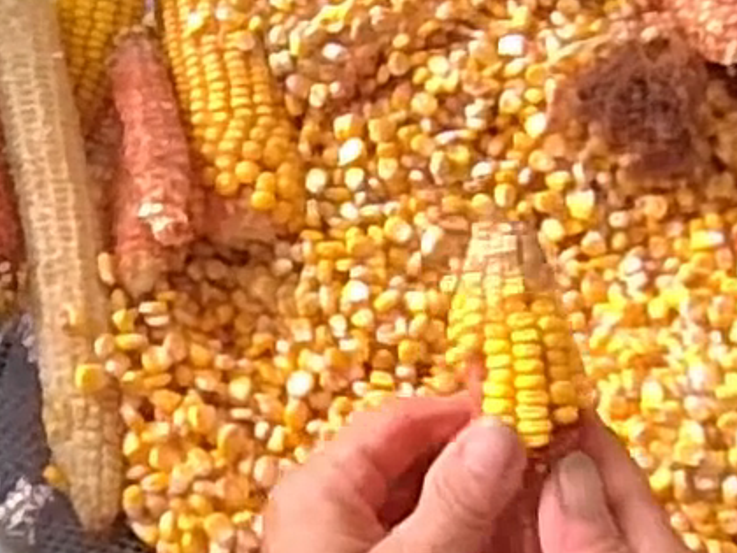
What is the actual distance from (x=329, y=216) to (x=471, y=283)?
0.416ft

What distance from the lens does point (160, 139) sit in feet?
1.37

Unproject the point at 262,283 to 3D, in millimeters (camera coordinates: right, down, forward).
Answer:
(-45, 3, 443)

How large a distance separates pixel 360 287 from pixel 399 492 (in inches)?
4.70

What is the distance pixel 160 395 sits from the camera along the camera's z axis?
15.98 inches

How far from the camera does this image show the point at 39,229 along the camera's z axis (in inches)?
16.10

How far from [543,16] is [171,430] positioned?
0.779ft

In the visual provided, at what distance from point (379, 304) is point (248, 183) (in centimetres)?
7.1

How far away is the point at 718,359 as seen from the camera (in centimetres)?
42.8

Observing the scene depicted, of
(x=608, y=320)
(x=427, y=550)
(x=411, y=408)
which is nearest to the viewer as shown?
(x=427, y=550)

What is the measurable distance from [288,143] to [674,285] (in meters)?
0.16

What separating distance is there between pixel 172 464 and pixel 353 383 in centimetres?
7.8

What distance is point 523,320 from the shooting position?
1.047ft

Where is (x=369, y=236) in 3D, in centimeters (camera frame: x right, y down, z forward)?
(-0.1, -1.7, 44.2)

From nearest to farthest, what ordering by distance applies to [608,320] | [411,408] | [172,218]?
1. [411,408]
2. [172,218]
3. [608,320]

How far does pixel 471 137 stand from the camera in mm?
462

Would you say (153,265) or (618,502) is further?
(153,265)

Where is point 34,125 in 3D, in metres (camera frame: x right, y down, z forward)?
(-0.137, -0.061, 0.418)

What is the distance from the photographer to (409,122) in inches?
18.09

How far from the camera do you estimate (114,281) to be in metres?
0.41

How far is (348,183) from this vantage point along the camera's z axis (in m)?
0.45

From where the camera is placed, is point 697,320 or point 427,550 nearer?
point 427,550
